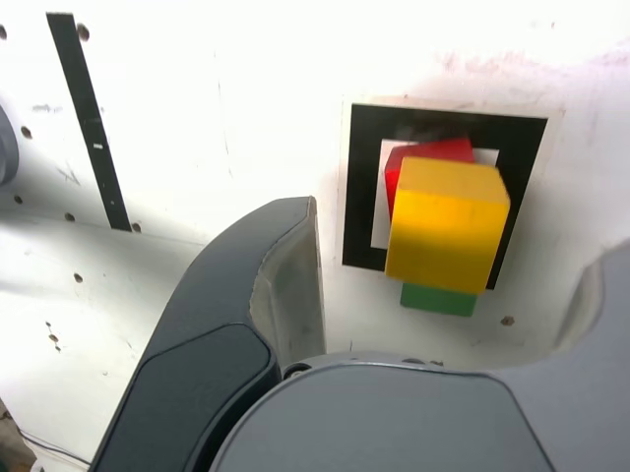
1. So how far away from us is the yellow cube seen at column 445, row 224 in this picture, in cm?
roughly 14.2 centimetres
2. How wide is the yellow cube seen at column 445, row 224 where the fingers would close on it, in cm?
roughly 3.9 centimetres
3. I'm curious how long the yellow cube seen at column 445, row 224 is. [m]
roughly 0.055 metres
